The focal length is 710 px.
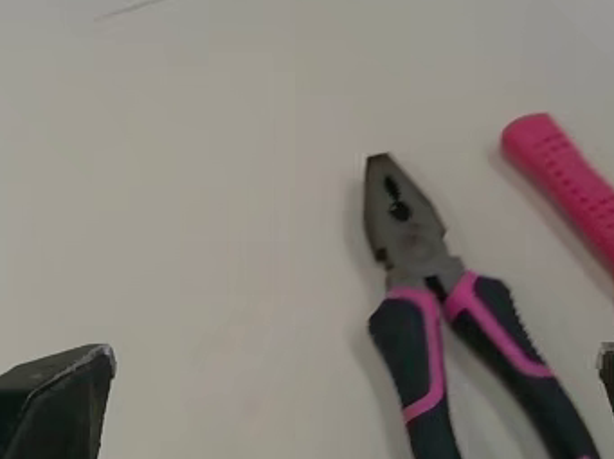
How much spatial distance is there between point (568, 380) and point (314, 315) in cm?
8.8

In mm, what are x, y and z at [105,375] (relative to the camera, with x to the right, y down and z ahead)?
(-29, 21, 99)

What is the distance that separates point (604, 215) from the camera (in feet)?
0.818

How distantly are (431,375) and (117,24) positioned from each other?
9.20 inches

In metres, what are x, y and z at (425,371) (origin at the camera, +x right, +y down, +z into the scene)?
(0.036, 0.044, 0.213)

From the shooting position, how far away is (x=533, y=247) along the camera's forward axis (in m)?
0.266

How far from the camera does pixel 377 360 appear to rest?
0.776 feet

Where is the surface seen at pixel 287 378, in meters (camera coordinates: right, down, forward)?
(-0.007, 0.051, 0.236)

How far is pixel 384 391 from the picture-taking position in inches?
9.11

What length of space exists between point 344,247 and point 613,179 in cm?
11.3

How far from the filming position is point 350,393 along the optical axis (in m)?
0.233

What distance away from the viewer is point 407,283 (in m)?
0.233

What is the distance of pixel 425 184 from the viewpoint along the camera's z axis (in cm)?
28.4

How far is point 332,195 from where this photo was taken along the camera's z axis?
284 millimetres

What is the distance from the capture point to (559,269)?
10.29 inches
